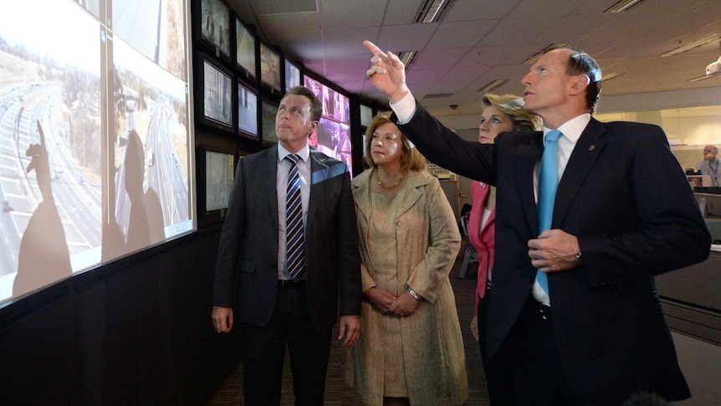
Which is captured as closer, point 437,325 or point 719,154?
point 437,325

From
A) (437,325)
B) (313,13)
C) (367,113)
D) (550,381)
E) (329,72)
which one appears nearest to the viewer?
(550,381)

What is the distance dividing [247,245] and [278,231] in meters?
0.14

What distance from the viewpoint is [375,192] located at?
1.73 m

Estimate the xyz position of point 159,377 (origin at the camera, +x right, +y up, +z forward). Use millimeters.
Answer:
(-922, -802, 1682)

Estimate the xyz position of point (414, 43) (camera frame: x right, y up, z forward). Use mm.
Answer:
(720, 2121, 4895)

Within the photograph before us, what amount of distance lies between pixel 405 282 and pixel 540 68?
37.4 inches

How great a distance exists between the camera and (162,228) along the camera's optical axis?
1.64 metres

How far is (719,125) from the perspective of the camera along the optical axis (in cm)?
862

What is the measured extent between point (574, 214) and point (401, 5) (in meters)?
3.56

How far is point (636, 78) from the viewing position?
719 cm

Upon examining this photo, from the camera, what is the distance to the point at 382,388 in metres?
1.53

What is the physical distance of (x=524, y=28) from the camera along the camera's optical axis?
4.47m

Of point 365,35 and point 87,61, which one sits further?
point 365,35

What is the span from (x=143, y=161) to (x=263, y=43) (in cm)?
281

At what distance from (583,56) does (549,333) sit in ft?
2.53

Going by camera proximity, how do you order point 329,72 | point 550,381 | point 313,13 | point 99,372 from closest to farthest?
point 550,381
point 99,372
point 313,13
point 329,72

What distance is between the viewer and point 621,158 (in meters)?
0.88

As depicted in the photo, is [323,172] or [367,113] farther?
[367,113]

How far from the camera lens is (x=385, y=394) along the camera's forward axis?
5.07ft

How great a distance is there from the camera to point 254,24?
3.94 metres

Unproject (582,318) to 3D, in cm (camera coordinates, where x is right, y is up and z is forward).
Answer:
(53, -27, 87)

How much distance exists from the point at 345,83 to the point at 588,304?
6.23 meters
